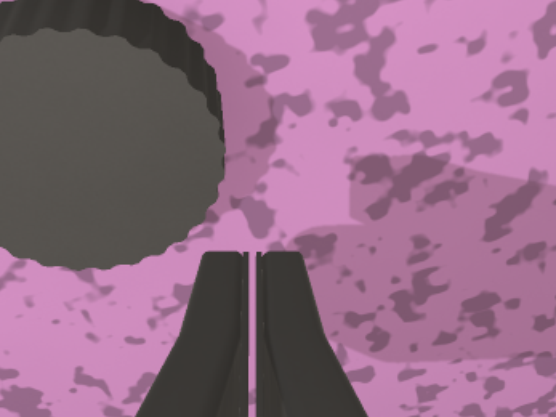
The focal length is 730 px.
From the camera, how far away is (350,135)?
0.170 metres

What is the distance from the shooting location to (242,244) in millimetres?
188

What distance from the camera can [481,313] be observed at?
215 millimetres

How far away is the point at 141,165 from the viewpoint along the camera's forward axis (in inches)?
5.67

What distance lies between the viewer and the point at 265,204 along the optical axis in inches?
7.10

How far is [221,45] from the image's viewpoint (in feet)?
0.499

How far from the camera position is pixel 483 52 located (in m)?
0.160

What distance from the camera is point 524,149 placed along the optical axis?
0.586 feet
